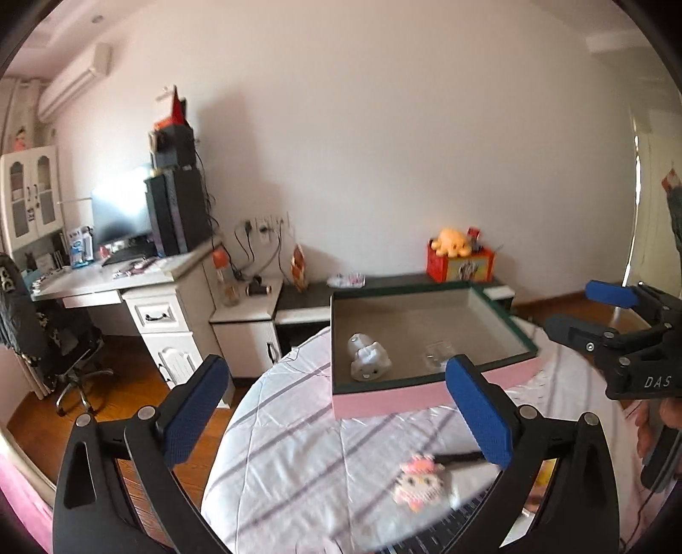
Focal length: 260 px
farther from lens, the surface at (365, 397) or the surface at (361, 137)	The surface at (361, 137).
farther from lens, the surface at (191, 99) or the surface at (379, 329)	The surface at (191, 99).
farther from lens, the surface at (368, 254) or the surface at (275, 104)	The surface at (368, 254).
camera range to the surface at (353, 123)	113.3 centimetres.
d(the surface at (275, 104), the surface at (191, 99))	49.4 centimetres.
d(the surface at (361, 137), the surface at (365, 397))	122.7 centimetres.
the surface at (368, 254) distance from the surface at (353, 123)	69.5 centimetres.
